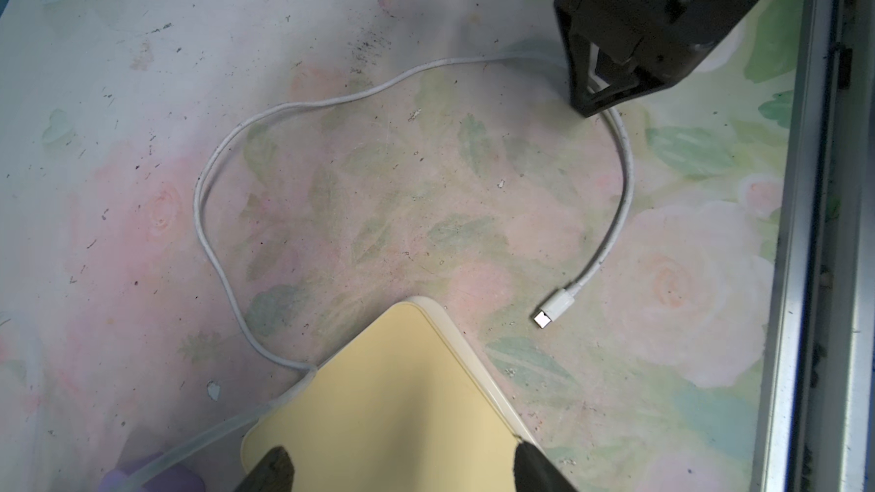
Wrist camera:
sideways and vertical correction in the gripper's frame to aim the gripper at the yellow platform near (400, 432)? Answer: 0.001 m left and 0.056 m down.
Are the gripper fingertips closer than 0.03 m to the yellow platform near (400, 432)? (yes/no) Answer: No.
